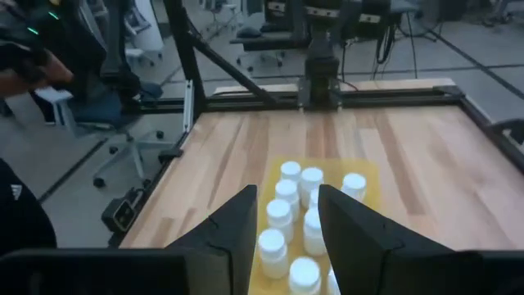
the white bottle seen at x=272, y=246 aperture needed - 38 mm
